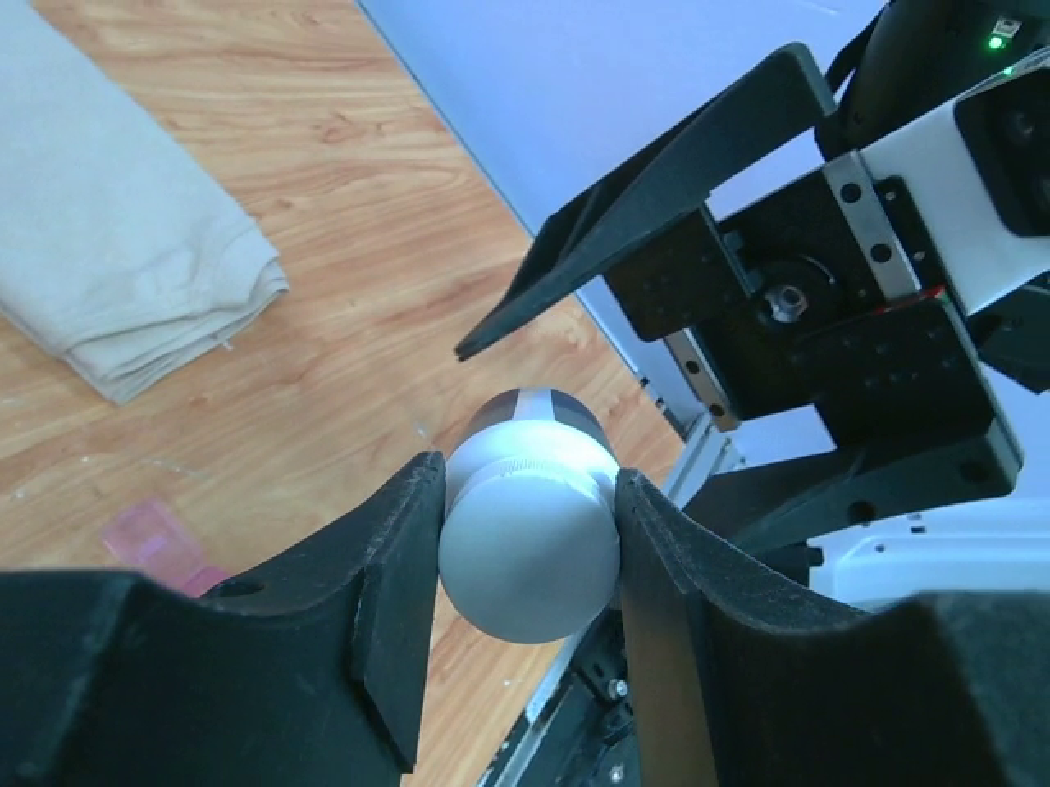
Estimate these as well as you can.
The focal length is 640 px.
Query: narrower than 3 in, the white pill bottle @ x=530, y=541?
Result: yes
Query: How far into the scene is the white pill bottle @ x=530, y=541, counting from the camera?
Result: 5 in
